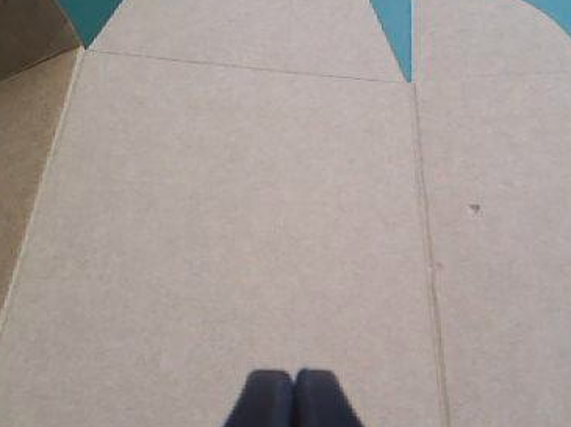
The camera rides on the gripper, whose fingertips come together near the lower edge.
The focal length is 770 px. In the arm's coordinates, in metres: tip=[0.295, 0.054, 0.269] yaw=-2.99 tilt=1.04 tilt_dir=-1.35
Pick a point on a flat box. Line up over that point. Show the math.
Flat box: pixel (238, 227)
Where the gripper would land: below the image
Gap right in the image ≈ -0.041 m
Gap up in the image ≈ 0.171 m
Image right, in the arm's axes = (cos(yaw), sin(yaw)) = (cos(-2.99), sin(-2.99)) = (-0.989, -0.151)
Image up, in the arm's axes = (-sin(yaw), cos(yaw)) = (0.151, -0.989)
Move = gap right × image right + gap up × image up = -0.041 × (-0.989, -0.151) + 0.171 × (0.151, -0.989) = (0.066, -0.163) m
New position = tip + move = (0.295, 0.054) + (0.066, -0.163) = (0.361, -0.109) m
Distance to move = √(0.066² + (-0.163)²) = 0.176 m
Lined up before the move (within 0.02 m)? 0.176 ≥ 0.02, so no
